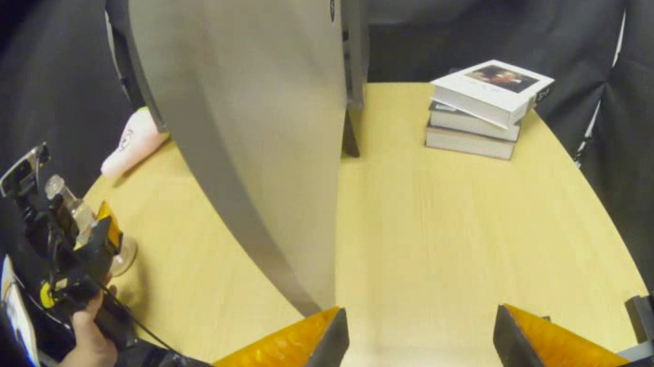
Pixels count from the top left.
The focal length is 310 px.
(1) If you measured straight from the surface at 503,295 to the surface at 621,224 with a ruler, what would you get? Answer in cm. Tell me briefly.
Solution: Close to 81.4 cm.
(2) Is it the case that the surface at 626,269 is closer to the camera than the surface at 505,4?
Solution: Yes
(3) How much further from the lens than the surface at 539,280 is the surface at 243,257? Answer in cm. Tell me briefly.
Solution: by 11.2 cm
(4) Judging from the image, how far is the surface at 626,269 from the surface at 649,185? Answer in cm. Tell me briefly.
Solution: Around 60.4 cm.
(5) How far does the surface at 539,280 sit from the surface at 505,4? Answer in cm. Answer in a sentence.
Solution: I'd say 76.9 cm.
